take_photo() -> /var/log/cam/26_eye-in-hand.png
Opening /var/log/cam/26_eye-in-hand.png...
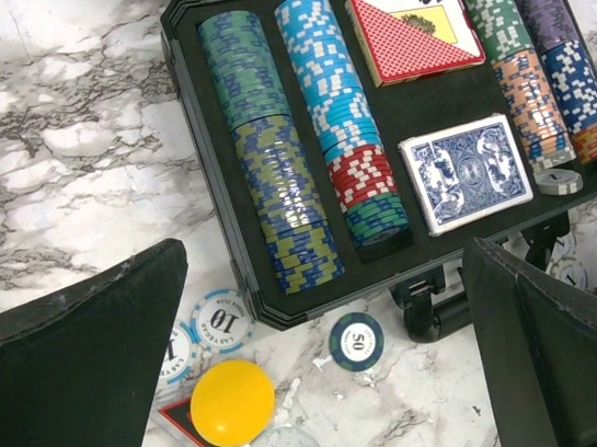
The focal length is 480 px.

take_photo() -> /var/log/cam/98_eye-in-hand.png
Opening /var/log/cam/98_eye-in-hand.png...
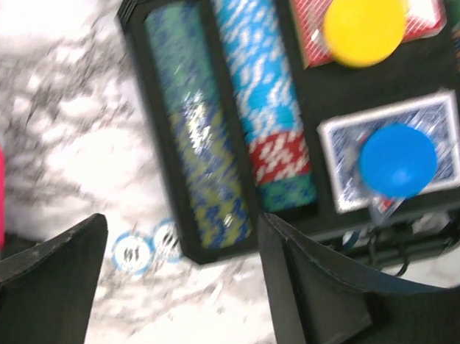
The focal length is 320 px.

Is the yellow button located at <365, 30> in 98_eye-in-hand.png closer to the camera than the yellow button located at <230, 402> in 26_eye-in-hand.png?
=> yep
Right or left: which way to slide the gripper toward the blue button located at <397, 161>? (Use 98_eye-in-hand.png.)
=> right
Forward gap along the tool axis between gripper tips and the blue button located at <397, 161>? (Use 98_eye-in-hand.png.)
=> around 6.0 cm
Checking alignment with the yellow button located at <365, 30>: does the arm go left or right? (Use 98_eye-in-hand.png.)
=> right
